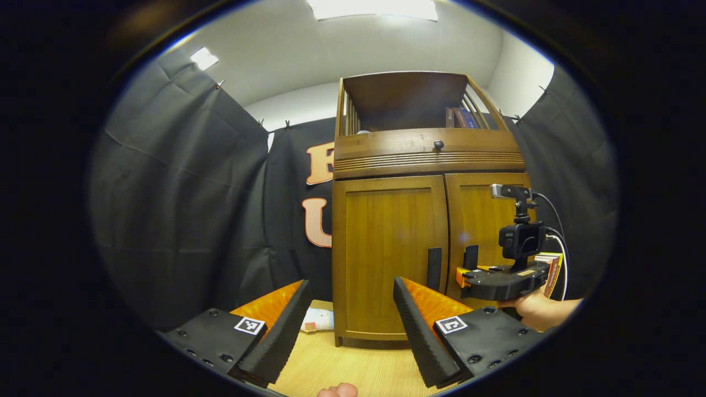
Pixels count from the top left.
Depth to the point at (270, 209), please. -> Approximately 101.7 centimetres.
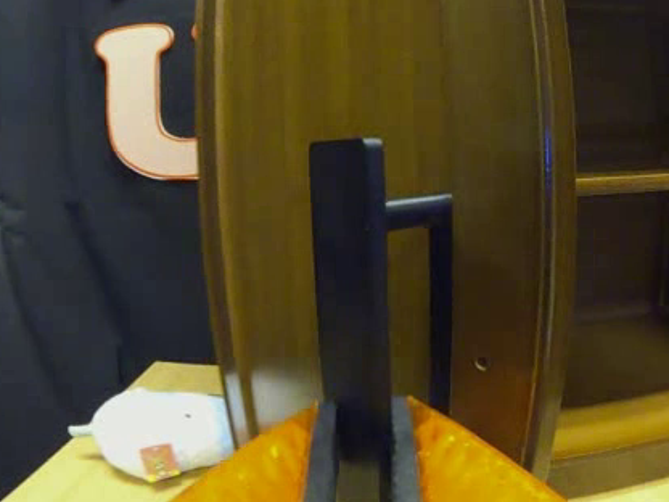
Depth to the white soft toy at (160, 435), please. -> Approximately 50.2 centimetres.
